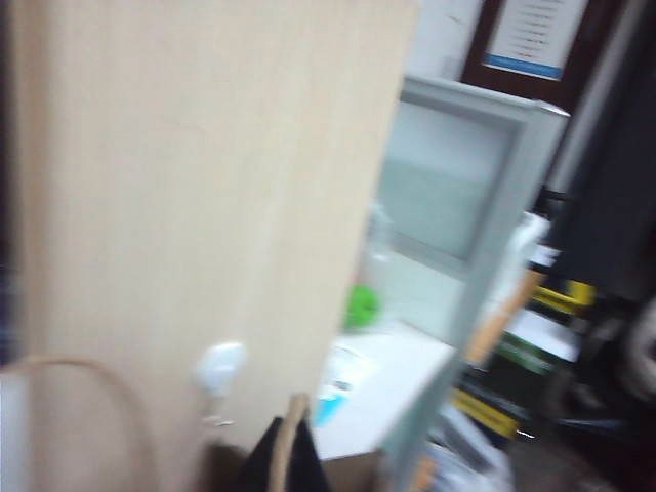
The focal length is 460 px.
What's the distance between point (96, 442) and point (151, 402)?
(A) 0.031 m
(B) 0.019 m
(A)
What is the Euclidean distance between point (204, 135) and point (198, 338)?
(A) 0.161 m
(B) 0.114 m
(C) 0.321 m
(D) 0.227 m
(B)
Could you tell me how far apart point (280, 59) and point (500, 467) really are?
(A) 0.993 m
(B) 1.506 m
(B)
